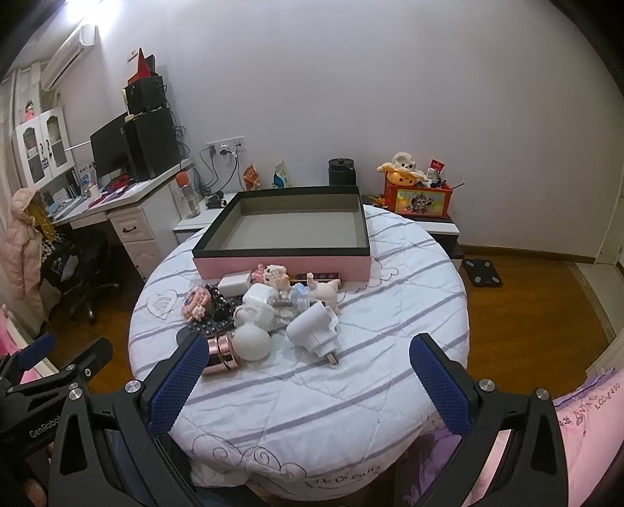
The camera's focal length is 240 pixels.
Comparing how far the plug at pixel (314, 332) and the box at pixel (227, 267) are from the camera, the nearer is the plug.
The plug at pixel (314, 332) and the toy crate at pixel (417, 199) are 102.3 cm apart.
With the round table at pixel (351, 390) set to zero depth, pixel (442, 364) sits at -15.1 cm.
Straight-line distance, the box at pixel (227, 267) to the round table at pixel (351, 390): 25.8 cm.
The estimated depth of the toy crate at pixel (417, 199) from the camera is 103.7 cm.
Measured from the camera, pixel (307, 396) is 22.7 cm away.
